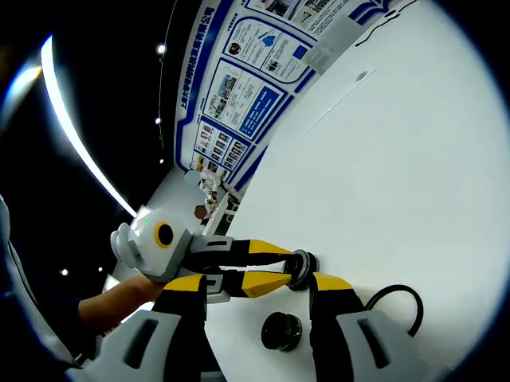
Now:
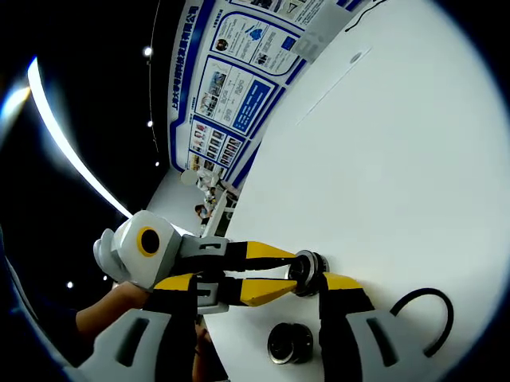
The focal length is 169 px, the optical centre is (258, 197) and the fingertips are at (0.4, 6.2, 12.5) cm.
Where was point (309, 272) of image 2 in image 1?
[302, 268]
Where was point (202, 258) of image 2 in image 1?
[210, 253]
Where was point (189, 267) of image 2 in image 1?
[197, 261]
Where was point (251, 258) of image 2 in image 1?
[253, 253]
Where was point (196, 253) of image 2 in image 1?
[204, 249]
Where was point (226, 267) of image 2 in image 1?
[230, 262]
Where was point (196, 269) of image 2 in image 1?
[204, 263]
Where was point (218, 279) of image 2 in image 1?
[223, 271]
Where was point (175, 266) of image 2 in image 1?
[185, 259]
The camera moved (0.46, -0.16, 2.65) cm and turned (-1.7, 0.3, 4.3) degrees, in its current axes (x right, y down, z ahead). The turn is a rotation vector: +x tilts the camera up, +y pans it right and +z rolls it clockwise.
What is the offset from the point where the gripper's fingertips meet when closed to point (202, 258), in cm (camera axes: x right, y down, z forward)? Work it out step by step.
In image 1: (210, 253)
Lens distortion: too large to triangulate
Estimated depth ≈ 15.7 cm
Right of the camera ≈ -5.6 cm
Down from the camera ≈ 6.2 cm
From the fingertips = (right, down, depth) − fingertips = (-5.6, 6.2, 15.7) − (0.4, 6.2, 12.5) = (-6.0, 0.0, 3.2) cm
Would the fingertips close on that exact spot? no
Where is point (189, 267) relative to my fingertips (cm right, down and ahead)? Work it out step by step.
In image 1: (197, 261)
Lens distortion: too large to triangulate
Estimated depth ≈ 15.8 cm
Right of the camera ≈ -7.3 cm
Down from the camera ≈ 7.4 cm
From the fingertips = (right, down, depth) − fingertips = (-7.3, 7.4, 15.8) − (0.4, 6.2, 12.5) = (-7.7, 1.2, 3.3) cm
Would the fingertips close on that exact spot? no
